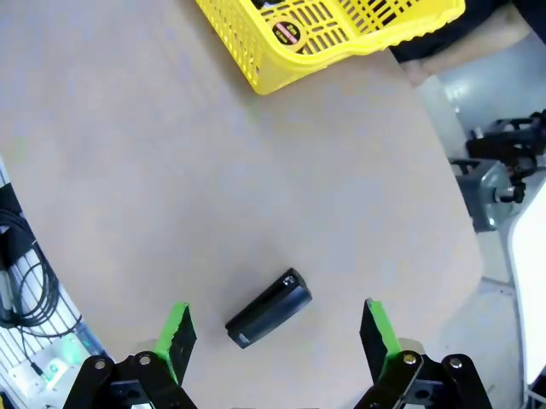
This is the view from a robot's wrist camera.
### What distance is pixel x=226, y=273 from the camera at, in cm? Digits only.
38.6

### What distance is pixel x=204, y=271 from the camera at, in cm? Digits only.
38.0

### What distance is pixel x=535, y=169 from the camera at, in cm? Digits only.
124.6

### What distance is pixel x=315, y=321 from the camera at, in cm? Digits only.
41.5

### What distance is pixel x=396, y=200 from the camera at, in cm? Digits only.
43.5

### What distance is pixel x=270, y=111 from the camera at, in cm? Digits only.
39.0

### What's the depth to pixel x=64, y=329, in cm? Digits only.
46.4

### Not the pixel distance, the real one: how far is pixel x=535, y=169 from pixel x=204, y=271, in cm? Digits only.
178.1

